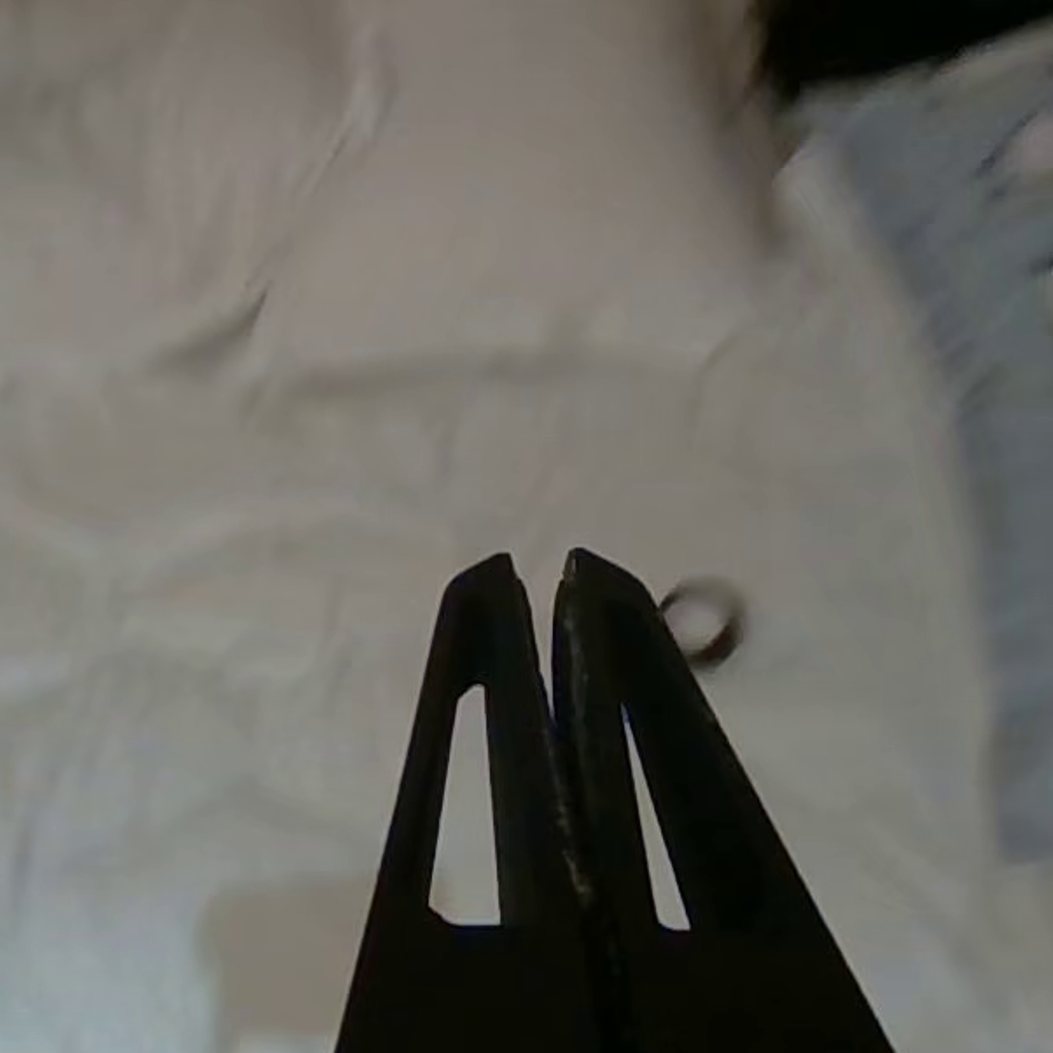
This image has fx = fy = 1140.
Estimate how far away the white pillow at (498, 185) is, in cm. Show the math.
Physical span ≈ 35.5 cm
Edge pixels: (334, 185), (767, 185)
Apparent span = 767 − 334 = 433 px
Depth = focal length × physical span / apparent span = 1140 × 35.5 / 433 = 93.5 cm
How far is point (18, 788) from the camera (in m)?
0.799
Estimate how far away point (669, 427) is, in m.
0.859
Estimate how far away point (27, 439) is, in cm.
106.2
